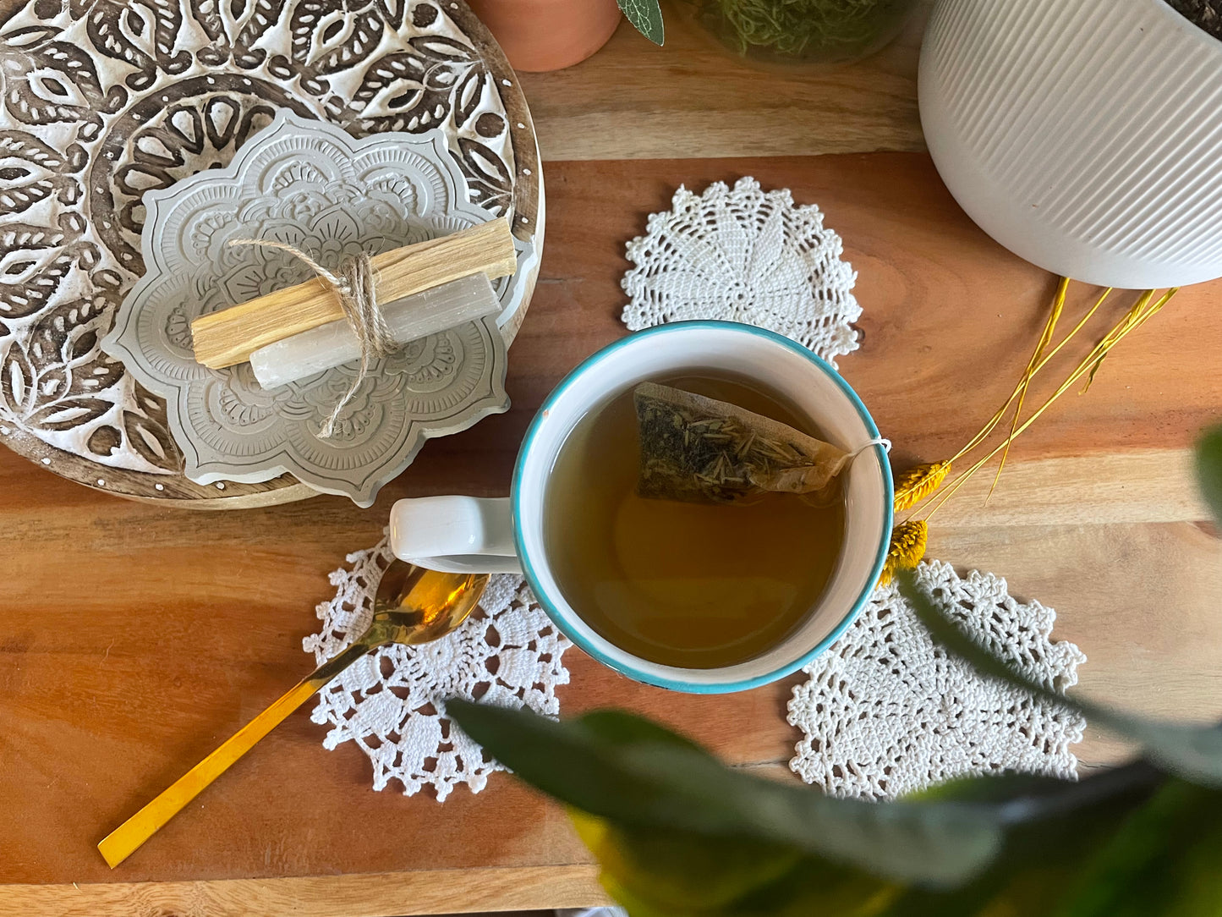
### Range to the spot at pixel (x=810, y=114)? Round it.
Somewhere near 14 in.

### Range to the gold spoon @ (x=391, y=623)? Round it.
Somewhere near 13 in.

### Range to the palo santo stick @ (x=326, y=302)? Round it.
Somewhere near 12 in.

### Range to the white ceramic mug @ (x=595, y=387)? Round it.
Somewhere near 11 in.

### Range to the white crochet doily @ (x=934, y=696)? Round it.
Somewhere near 13 in.

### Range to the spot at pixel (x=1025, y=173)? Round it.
Somewhere near 12 in.

